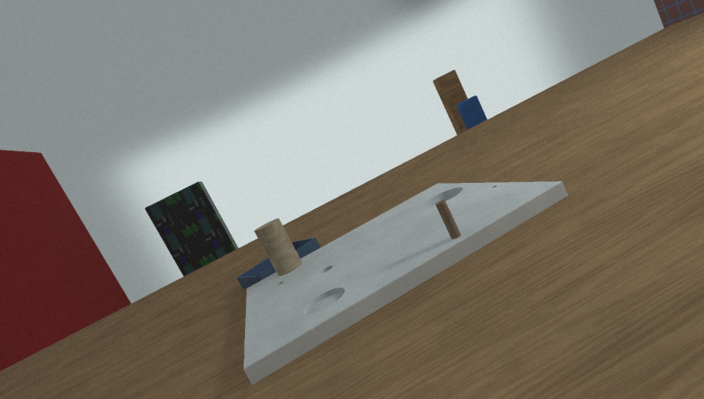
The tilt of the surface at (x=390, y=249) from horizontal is 0°.
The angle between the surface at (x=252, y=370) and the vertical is 1°.
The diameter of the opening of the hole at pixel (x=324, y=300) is 1.1 inches.
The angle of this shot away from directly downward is 82°.
